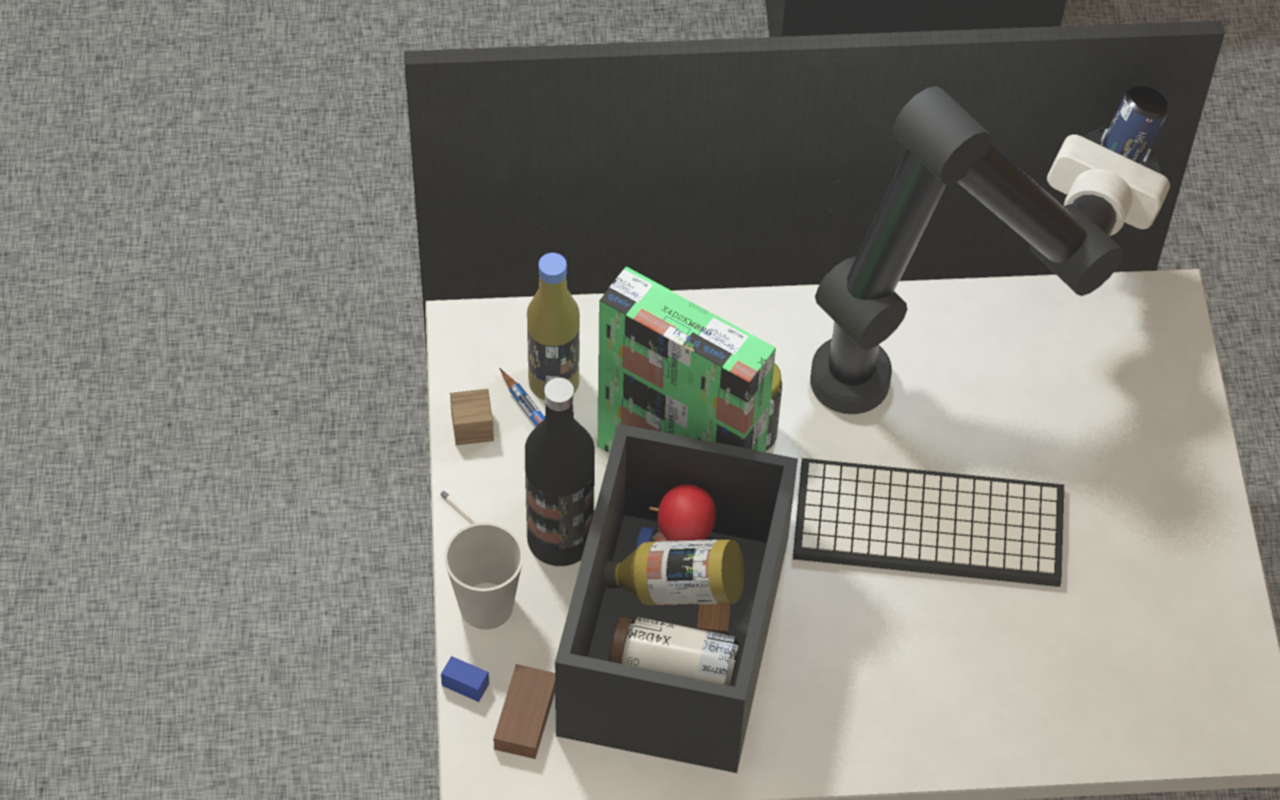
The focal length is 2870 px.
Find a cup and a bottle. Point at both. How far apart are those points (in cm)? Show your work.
Cup: pixel (484, 573), depth ≈ 318.2 cm
Bottle: pixel (680, 572), depth ≈ 307.3 cm
Offset across the image ≈ 21.6 cm
Depth offset = 318.2 - 307.3 = 10.9 cm
Total distance = √(offset across the image² + depth offset²) = √(21.6² + 10.9²) = 24.2 cm
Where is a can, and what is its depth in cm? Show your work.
Position in the image: (1136, 123)
Edge pixels: (1121, 154), (1153, 89)
Apparent size = √((1153 - 1121)² + (154 - 89)²) = 72 px
Actual size ≈ 8.4 cm
Distance = focal length · actual size / apparent size = 2870 · 8.4 / 72 = 334.8 cm
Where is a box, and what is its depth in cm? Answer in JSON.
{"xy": [678, 368], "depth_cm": 306.6}
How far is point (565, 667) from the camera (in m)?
2.960
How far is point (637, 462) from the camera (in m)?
3.149
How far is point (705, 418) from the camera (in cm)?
311.1
